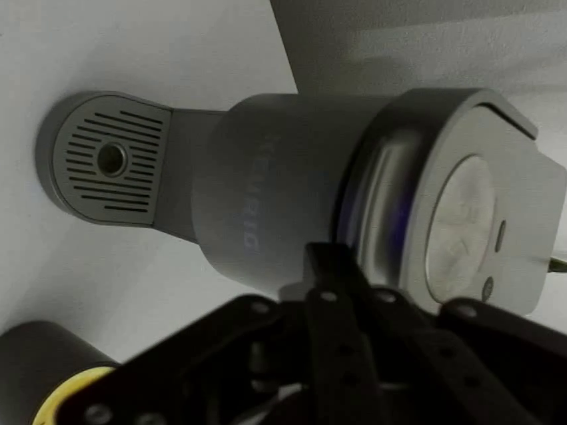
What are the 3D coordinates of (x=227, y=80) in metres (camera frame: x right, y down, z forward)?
(-0.060, -0.140, 0.521)

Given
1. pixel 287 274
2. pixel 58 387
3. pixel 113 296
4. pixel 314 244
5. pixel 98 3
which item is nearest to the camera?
pixel 314 244

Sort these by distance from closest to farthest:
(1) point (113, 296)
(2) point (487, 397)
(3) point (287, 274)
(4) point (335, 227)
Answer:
(2) point (487, 397) → (4) point (335, 227) → (3) point (287, 274) → (1) point (113, 296)

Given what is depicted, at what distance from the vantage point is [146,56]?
442mm

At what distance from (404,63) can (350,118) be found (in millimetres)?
570

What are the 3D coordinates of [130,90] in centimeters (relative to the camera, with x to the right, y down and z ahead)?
(-13.9, -11.1, 43.6)

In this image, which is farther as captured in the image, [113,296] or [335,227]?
[113,296]

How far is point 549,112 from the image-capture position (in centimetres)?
67.1

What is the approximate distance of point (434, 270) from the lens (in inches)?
9.08

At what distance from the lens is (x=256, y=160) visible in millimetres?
252

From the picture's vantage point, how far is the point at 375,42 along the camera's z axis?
0.764m

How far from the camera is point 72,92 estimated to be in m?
0.395

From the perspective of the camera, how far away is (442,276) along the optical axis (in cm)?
23.8

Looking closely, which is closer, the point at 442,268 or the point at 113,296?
the point at 442,268

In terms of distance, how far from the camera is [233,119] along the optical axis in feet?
0.915

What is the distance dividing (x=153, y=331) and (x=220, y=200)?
290 millimetres

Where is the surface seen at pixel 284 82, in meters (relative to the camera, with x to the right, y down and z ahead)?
(0.001, -0.155, 0.591)

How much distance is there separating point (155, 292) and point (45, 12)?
276mm

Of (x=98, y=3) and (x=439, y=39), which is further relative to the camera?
(x=439, y=39)

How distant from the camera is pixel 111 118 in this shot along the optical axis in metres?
0.401

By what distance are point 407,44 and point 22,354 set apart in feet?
2.101

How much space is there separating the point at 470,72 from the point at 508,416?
70.1 cm

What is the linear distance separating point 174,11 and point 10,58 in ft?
0.531
